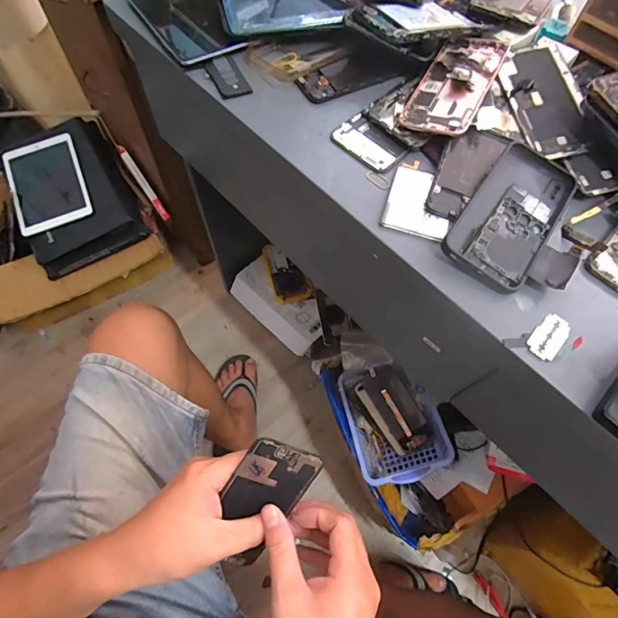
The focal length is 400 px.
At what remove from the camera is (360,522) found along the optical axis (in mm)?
896

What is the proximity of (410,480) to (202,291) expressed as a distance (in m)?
0.74

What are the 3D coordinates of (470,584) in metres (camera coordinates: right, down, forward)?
(0.340, 0.581, 0.841)

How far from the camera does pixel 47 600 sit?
0.995ft

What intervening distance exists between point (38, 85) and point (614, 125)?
1.30 meters

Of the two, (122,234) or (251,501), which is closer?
(251,501)

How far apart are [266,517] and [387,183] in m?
0.32

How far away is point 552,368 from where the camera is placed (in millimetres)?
301

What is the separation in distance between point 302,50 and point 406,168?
0.625ft

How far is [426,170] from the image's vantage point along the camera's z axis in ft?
1.25

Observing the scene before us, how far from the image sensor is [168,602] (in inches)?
16.38

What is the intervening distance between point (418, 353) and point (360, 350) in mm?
112

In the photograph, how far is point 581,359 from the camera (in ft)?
1.00

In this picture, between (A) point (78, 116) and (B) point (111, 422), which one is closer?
(B) point (111, 422)

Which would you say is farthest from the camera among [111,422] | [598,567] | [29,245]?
[29,245]

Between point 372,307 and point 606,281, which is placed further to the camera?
point 372,307

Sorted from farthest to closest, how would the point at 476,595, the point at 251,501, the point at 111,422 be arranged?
1. the point at 476,595
2. the point at 111,422
3. the point at 251,501

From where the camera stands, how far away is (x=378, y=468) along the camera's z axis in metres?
0.76

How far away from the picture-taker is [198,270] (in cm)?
117.5

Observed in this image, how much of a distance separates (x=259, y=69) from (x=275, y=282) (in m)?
0.63

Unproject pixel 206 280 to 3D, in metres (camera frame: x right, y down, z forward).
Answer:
(-0.298, -0.083, 1.157)

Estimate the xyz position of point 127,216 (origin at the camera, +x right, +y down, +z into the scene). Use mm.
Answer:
(-431, -219, 945)

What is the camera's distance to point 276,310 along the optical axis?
100.1cm
